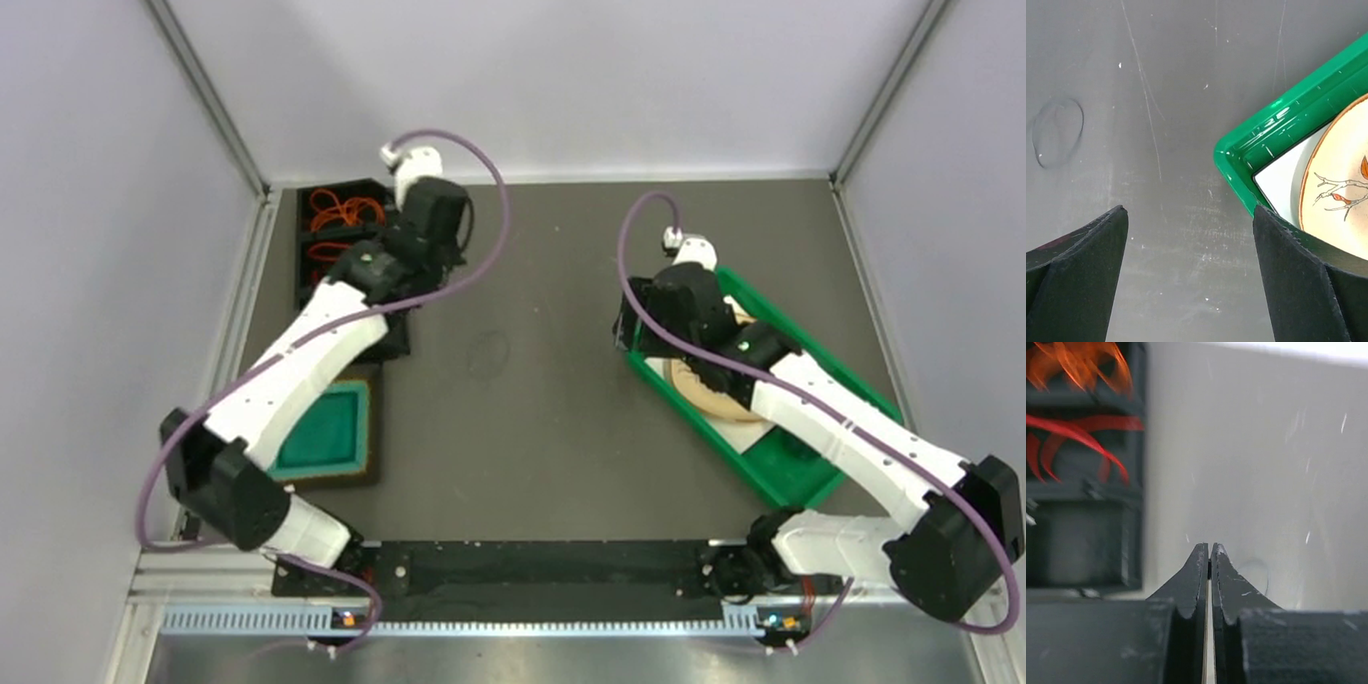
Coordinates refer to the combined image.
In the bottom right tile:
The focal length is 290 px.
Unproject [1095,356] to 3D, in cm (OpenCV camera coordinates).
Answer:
(-14.8, -22.7, 42.5)

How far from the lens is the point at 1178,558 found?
0.405 m

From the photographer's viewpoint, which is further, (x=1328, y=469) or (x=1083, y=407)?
(x=1328, y=469)

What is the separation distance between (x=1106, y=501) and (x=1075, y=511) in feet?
0.151

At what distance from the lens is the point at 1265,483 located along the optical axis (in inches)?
16.66

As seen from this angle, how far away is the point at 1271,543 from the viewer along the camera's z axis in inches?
16.02

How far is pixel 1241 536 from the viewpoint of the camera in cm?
40.9

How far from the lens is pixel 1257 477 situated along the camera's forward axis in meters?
0.425

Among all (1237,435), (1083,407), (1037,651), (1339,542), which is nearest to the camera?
(1037,651)

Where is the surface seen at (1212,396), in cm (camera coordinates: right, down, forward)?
(2.3, -18.1, 45.1)

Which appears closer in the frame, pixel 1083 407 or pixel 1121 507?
pixel 1083 407

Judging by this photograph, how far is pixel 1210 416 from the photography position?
1.458ft

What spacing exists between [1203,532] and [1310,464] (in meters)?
0.189

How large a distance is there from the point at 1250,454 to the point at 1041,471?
0.307 m

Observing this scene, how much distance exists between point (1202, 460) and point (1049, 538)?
242 mm

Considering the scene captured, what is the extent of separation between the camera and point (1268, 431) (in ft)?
1.437

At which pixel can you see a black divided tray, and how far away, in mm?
(1136, 483), 384 mm

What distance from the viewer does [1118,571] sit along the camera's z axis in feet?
1.318
